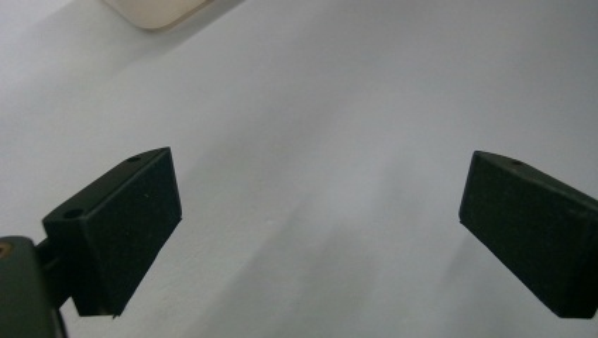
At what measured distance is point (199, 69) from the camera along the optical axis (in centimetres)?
20.4

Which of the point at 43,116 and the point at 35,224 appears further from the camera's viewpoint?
the point at 43,116

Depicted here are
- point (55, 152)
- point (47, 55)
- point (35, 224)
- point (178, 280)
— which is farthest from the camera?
point (47, 55)

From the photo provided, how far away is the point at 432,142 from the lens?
0.155 metres

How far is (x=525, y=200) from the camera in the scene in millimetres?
72

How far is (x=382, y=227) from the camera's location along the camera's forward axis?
137mm

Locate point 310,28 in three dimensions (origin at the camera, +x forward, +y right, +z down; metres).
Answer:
(0.211, 0.008, -0.097)

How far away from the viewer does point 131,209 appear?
7.4cm

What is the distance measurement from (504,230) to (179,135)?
0.528 ft

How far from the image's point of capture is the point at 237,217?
5.81 inches

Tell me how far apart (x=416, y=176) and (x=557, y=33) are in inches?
5.35

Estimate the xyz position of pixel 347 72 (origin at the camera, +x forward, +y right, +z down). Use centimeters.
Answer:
(18.6, 3.0, -5.9)

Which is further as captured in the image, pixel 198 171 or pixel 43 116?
pixel 43 116

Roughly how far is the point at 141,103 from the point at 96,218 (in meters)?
0.153

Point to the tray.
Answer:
[151, 10]

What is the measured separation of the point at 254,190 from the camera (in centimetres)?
15.4

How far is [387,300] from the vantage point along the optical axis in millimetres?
122
